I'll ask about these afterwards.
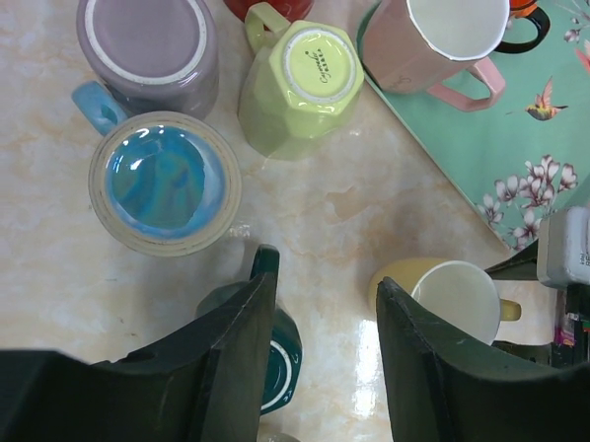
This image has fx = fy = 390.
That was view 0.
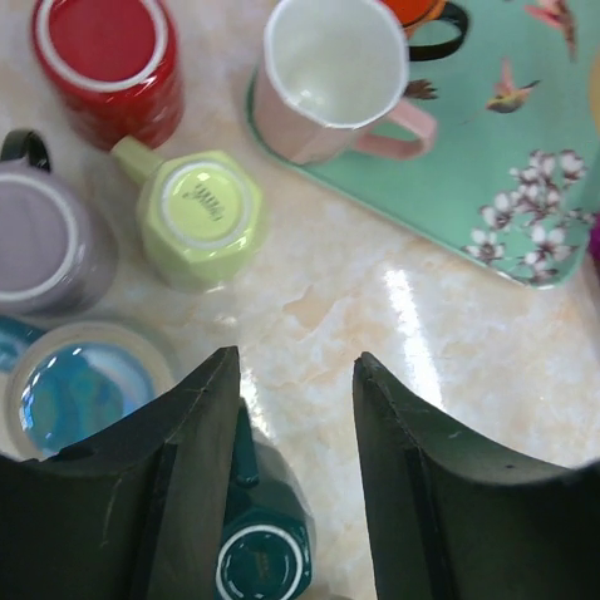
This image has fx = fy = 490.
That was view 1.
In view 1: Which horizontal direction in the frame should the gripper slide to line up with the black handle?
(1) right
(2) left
2
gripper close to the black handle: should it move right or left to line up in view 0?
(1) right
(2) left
1
